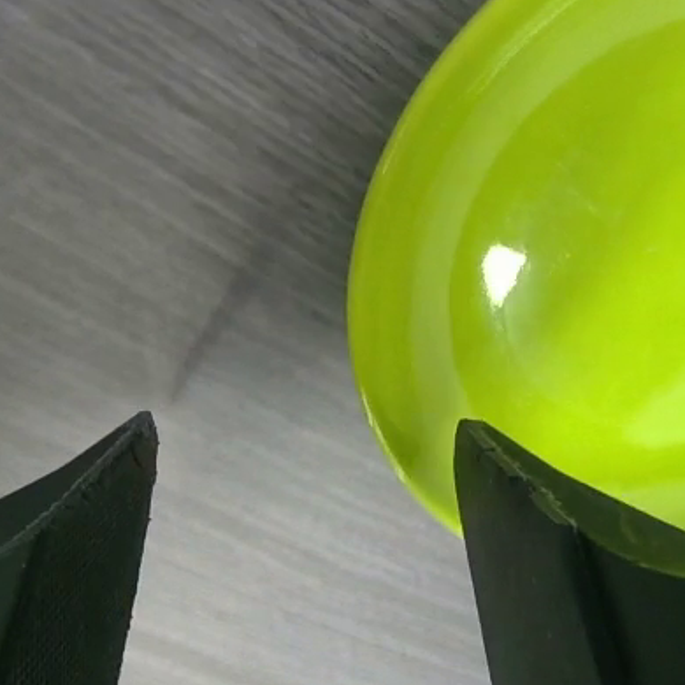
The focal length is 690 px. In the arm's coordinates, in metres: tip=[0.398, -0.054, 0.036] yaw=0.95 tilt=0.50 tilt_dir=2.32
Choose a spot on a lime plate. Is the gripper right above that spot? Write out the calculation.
Lime plate: at (643, 220)
Going straight down, the gripper lands at: (307, 402)
Gap right in the picture ~ 0.070 m
Gap up in the picture ~ 0.044 m
Picture right, in the arm's axes = (cos(yaw), sin(yaw)) = (cos(0.95), sin(0.95)) = (0.582, 0.813)
Picture up, in the arm's axes = (-sin(yaw), cos(yaw)) = (-0.813, 0.582)
Move = gap right * picture right + gap up * picture up = 0.070 * (0.582, 0.813) + 0.044 * (-0.813, 0.582) = (0.005, 0.083) m
Goal = tip + move = (0.398, -0.054) + (0.005, 0.083) = (0.403, 0.029) m
Distance to move = sqrt(0.005**2 + 0.083**2) = 0.083 m
Lined up (within 0.02 m)? 0.083 >= 0.02, so no
